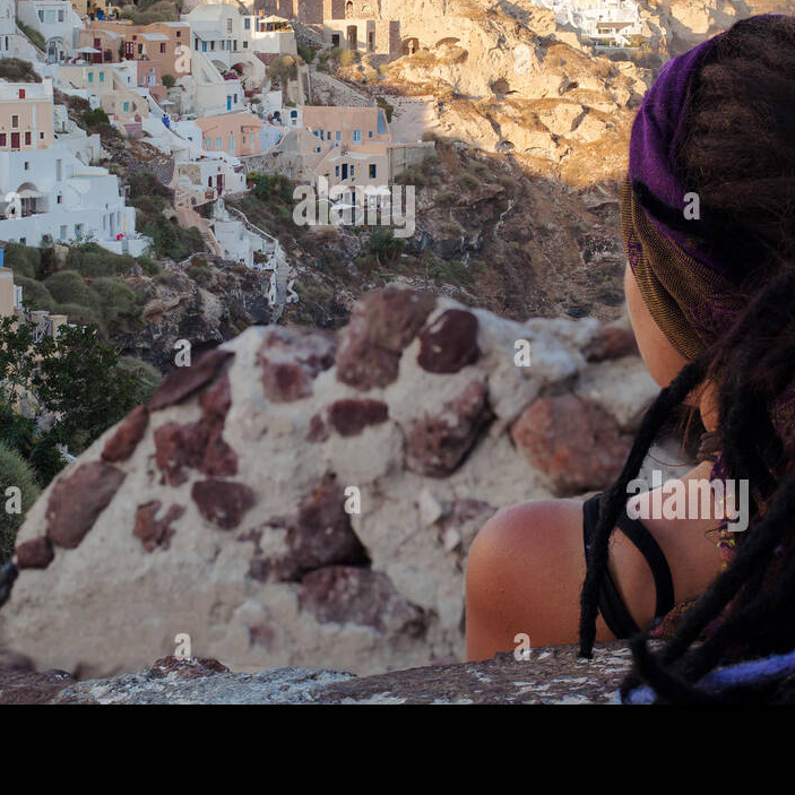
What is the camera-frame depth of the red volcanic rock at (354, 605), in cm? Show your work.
Opposite edges: (297, 592), (427, 614)
True size across the line of sight ~ 22.4 cm
Size in the image = sqrt((427 - 297)**2 + (614 - 592)**2) = 132 px
Focal length ~ 1330 px
Depth = focal length * true size / size in the image = 1330 * 22.4 / 132 = 225.7 cm
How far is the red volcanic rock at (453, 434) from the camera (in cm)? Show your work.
Opposite edges: (405, 463), (491, 407)
True size across the line of sight ~ 17.7 cm
Size in the image = sqrt((491 - 405)**2 + (463 - 407)**2) = 103 px
Depth = focal length * true size / size in the image = 1330 * 17.7 / 103 = 228.6 cm
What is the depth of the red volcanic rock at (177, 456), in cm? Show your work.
Opposite edges: (178, 422), (178, 485)
True size across the line of sight ~ 11.1 cm
Size in the image = 485 - 422 = 63 px
Depth = focal length * true size / size in the image = 1330 * 11.1 / 63 = 234.3 cm
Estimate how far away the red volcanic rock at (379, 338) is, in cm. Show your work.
Opposite edges: (408, 287), (353, 387)
True size across the line of sight ~ 20.0 cm
Size in the image = sqrt((408 - 353)**2 + (387 - 287)**2) = 114 px
Depth = focal length * true size / size in the image = 1330 * 20.0 / 114 = 233.3 cm
